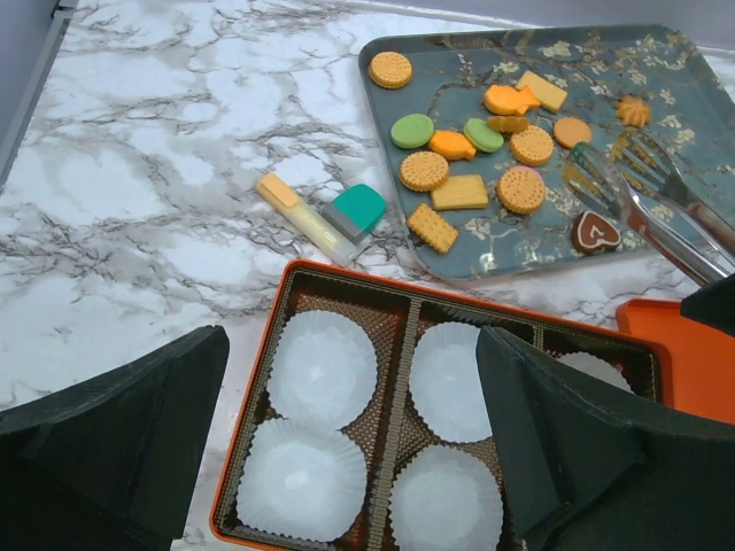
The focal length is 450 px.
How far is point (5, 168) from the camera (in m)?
0.419
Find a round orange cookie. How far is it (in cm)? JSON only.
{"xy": [532, 146], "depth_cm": 47.6}
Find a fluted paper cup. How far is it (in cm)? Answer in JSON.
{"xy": [445, 387], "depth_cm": 37.8}
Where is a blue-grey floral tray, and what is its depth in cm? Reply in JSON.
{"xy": [601, 63], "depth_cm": 56.2}
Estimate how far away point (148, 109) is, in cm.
45.9
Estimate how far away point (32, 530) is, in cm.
6.5
